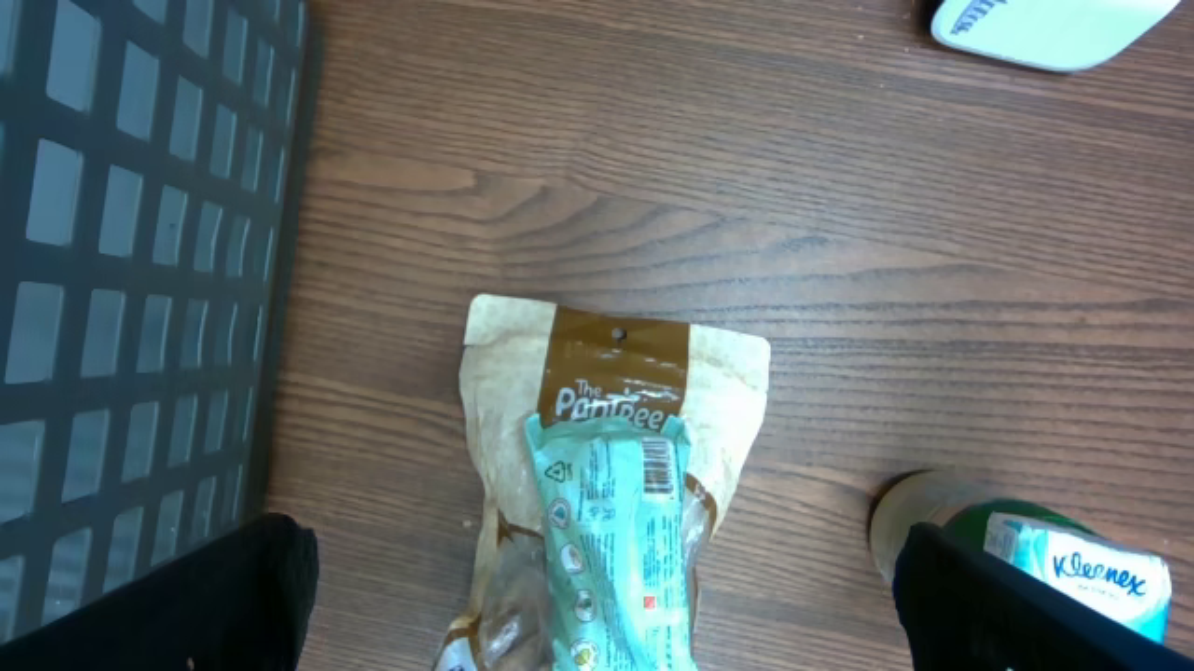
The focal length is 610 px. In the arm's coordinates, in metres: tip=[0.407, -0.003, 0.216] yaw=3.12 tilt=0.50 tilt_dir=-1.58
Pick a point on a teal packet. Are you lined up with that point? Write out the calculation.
Teal packet: at (610, 466)
Where the gripper would land: (599, 427)
Gap right in the picture: about 0.005 m
Gap up in the picture: about -0.017 m
Picture right, in the arm's axes = (cos(yaw), sin(yaw)) = (cos(3.12), sin(3.12)) = (-1.000, 0.022)
Picture up, in the arm's axes = (-sin(yaw), cos(yaw)) = (-0.022, -1.000)
Move = gap right * picture right + gap up * picture up = 0.005 * (-1.000, 0.022) + (-0.017) * (-0.022, -1.000) = (-0.005, 0.017) m
New position = tip + move = (0.407, -0.003) + (-0.005, 0.017) = (0.402, 0.014) m
Length of the move = sqrt((-0.005)^2 + 0.017^2) = 0.018 m
Lined up (within 0.02 m)? 0.018 < 0.02, so yes
